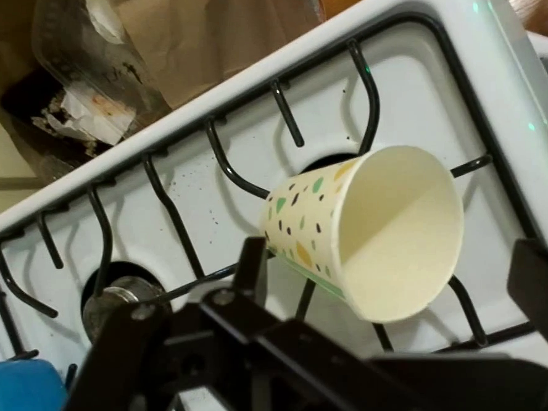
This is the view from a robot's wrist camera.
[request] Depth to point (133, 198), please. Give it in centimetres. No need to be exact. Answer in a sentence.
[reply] Point (133, 198) has a depth from the camera of 42 centimetres.
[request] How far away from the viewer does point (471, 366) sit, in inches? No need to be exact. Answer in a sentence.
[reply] In this image, the depth of point (471, 366) is roughly 4 inches.
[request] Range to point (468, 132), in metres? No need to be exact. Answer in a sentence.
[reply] Point (468, 132) has a depth from the camera of 0.30 metres.
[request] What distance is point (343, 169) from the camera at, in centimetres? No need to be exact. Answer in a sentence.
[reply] From the lens, point (343, 169) is about 23 centimetres away.
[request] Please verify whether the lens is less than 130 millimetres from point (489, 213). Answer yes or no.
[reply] no
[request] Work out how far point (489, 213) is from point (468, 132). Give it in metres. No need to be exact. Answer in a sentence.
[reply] distance from point (489, 213) to point (468, 132) is roughly 0.06 metres
